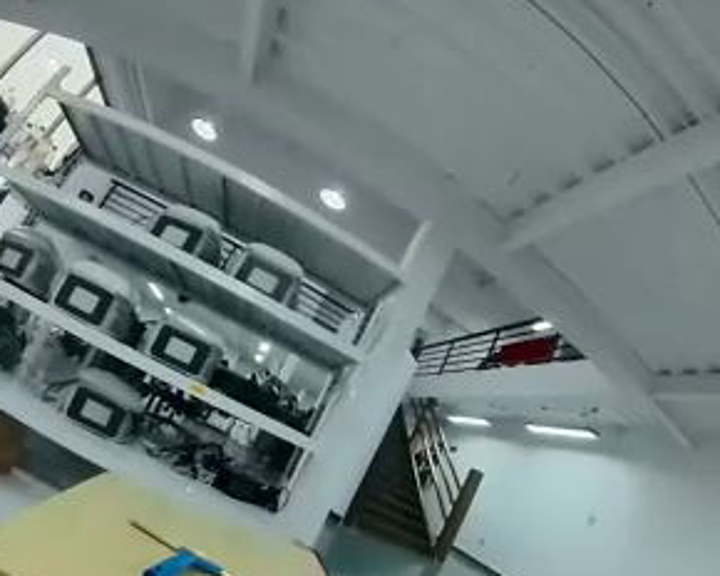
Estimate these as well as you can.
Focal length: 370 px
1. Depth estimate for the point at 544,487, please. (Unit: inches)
170.3 in.
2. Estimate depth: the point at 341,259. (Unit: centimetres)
187.7 cm.
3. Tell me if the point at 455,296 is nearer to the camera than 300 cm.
No.
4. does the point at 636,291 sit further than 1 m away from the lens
Yes.
